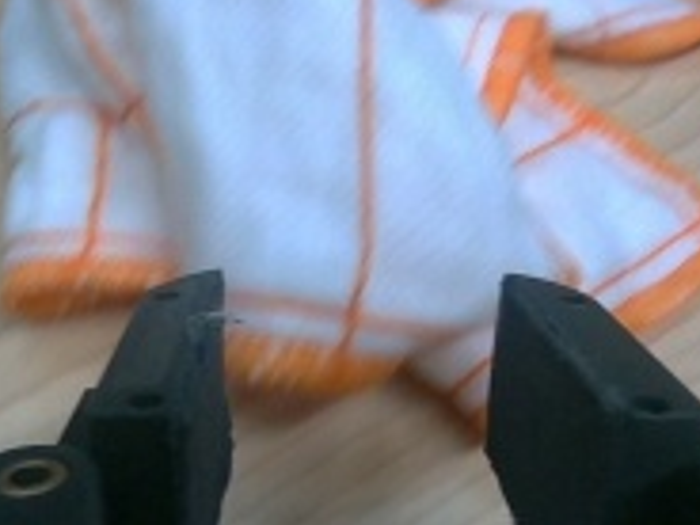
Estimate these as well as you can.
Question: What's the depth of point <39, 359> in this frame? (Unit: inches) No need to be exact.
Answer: 6in

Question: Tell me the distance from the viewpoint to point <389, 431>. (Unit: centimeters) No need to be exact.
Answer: 14cm

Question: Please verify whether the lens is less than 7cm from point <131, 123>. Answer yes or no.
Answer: no

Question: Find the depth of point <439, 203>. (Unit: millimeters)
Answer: 124mm

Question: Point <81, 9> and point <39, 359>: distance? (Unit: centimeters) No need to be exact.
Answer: 7cm

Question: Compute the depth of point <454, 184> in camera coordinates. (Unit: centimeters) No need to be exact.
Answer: 13cm

